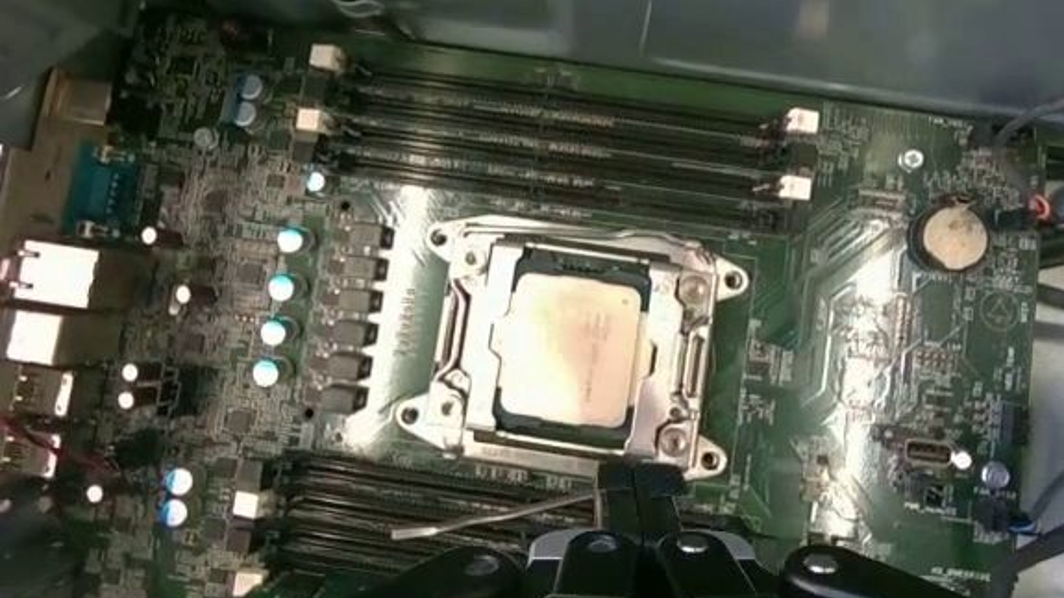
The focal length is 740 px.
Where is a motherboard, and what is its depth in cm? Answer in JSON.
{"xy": [450, 278], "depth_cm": 23.2}
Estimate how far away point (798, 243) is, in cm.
23.6
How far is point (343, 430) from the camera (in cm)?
23.2
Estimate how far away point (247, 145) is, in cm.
24.3
